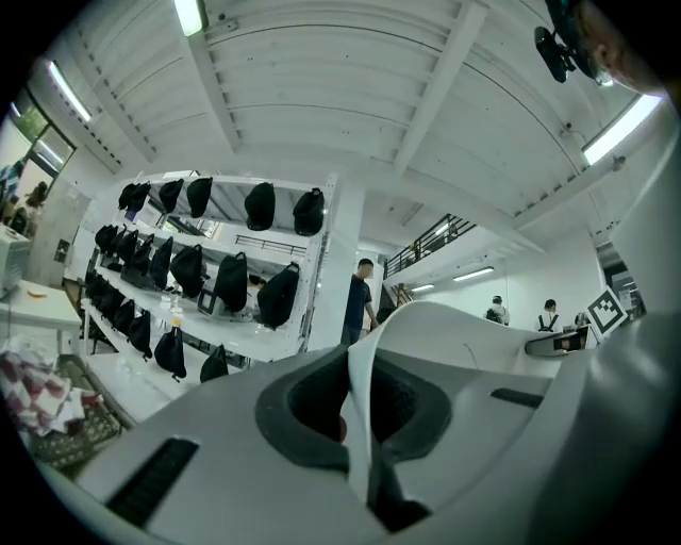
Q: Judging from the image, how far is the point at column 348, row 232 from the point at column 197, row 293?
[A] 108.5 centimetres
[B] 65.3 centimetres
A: A
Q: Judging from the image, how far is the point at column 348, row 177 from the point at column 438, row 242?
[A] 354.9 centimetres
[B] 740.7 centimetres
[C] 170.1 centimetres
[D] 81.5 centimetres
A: A
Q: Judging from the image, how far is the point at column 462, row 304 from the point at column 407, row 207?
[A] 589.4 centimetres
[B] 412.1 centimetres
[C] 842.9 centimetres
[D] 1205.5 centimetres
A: B
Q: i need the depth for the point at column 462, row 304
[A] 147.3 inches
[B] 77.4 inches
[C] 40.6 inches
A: A
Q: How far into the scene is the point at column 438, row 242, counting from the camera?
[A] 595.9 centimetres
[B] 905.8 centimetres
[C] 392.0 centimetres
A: C
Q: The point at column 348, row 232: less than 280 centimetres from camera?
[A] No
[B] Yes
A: B
